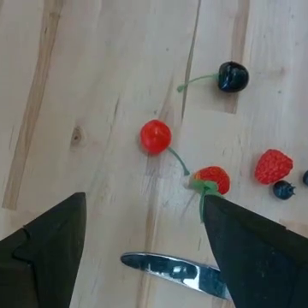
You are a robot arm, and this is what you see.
In the gripper frame, the vertical correction needed to align with the knife at <174, 270> is 9.7 cm down.
Centering the tool tip on the black cherry at <232, 77> calls for a sideways translation of 7.8 cm right.
Along where the gripper points, the separation between its tips and the raspberry at <273, 167> is 9.7 cm.
Along the tool axis, the knife at <174, 270> sits beyond the tool tip by 7.1 cm.
To be level with the red cherry at <156, 136>, the gripper must still advance 10.7 cm.
